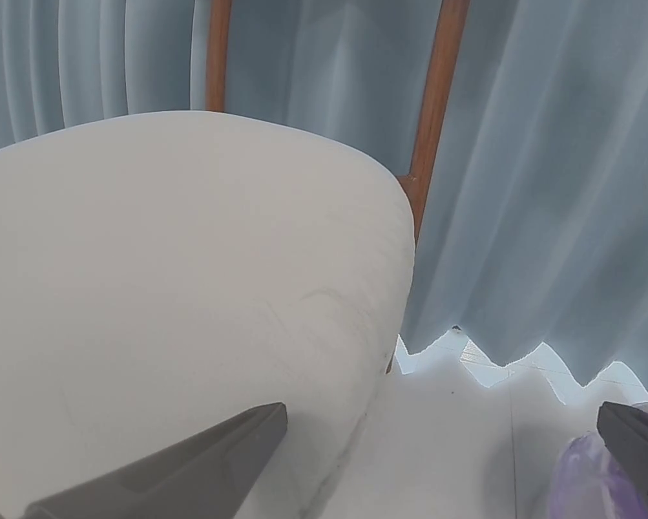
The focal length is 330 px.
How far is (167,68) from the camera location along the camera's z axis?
48.4 cm

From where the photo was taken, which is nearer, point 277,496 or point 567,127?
point 277,496

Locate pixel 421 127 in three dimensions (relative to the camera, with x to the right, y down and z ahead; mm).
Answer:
(101, -147, 342)

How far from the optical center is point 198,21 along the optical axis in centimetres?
39.9

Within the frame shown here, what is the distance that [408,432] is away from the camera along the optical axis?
52.9cm

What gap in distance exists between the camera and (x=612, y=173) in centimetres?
31.9

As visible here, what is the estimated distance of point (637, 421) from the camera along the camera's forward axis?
0.055m

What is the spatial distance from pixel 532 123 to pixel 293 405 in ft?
1.491

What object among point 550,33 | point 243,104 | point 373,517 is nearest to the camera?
point 550,33

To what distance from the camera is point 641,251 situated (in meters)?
0.415

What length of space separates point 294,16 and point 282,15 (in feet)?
0.067

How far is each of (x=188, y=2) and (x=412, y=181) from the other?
1.400 ft

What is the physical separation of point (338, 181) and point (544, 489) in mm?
587

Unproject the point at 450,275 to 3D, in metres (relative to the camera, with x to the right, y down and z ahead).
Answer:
(0.206, 0.028, 0.525)

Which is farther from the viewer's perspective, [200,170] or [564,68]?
[564,68]

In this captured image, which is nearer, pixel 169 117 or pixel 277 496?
pixel 277 496

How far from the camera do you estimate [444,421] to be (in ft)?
1.770

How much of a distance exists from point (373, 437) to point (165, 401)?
51.0 cm

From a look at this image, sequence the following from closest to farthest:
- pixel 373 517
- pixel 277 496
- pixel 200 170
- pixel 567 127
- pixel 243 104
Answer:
1. pixel 277 496
2. pixel 200 170
3. pixel 567 127
4. pixel 373 517
5. pixel 243 104

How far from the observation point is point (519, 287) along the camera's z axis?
1.651ft

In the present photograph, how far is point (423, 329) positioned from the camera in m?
0.591

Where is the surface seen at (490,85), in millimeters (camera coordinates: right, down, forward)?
(185, -210, 333)

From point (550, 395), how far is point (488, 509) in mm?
292
